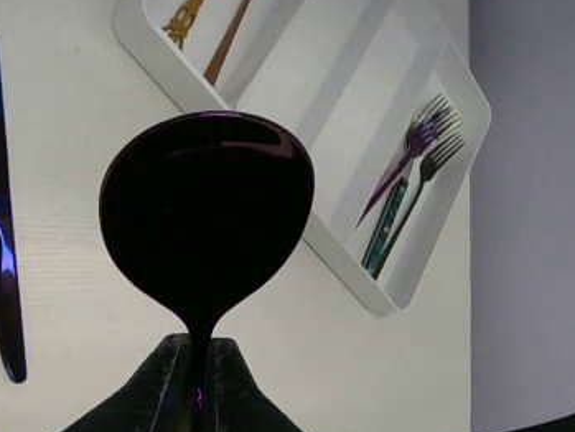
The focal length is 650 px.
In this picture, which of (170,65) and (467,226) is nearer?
(170,65)

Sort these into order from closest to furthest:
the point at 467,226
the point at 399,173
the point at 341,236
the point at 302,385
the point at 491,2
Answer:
1. the point at 302,385
2. the point at 341,236
3. the point at 399,173
4. the point at 467,226
5. the point at 491,2

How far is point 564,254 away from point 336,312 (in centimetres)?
29.5

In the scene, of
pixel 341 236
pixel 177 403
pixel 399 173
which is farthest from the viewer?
pixel 399 173

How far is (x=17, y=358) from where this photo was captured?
0.376 metres

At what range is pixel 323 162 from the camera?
580mm

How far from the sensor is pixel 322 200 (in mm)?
576

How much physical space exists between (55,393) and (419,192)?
42.1cm

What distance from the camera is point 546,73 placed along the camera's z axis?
757 millimetres

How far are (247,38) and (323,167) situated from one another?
0.129 metres

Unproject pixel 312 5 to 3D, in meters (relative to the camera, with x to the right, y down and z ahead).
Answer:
(0.020, -0.180, 0.580)

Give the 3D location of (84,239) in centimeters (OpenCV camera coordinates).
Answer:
(-13.5, 1.6, 41.8)

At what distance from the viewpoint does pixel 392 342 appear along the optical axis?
0.640 m

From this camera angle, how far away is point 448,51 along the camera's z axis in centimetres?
68.3

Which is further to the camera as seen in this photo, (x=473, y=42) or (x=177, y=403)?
(x=473, y=42)

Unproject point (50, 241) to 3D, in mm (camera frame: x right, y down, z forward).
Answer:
(-152, 16, 401)

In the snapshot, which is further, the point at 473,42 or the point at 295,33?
the point at 473,42

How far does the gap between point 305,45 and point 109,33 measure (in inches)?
7.39

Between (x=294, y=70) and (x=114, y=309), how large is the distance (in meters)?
0.256

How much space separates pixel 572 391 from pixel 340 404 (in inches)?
11.44

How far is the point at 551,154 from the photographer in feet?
2.447

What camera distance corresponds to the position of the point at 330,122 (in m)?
0.589

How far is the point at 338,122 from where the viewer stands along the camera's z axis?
59.6 cm
